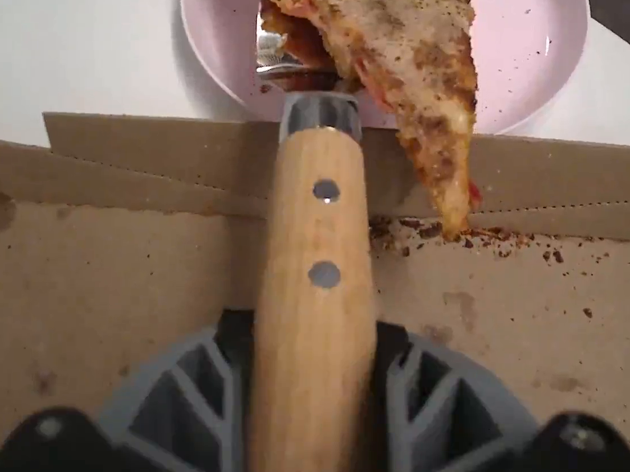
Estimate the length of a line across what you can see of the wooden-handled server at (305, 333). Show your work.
Real size ≈ 2.5 cm
Edges: (255, 331), (375, 337)
Size in pixels = √((375 - 255)² + (337 - 331)²) = 120 px
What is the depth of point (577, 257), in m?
0.196
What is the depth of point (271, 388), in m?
0.105
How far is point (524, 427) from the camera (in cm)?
8.2
